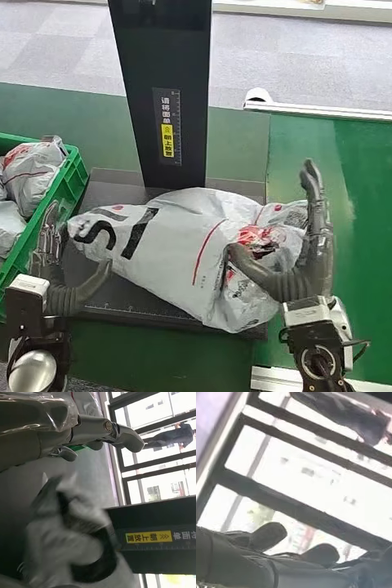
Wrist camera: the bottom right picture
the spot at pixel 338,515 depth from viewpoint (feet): 8.2
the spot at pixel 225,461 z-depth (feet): 8.7
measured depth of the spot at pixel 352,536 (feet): 8.1
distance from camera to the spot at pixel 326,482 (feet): 8.4
